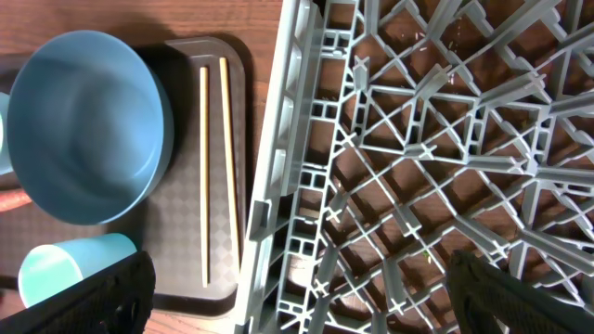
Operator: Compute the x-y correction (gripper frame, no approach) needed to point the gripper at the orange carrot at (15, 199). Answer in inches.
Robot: Left: 13.7 inches; down: 4.8 inches.
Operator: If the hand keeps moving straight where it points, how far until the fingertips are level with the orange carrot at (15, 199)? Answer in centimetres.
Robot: 24.6 centimetres.
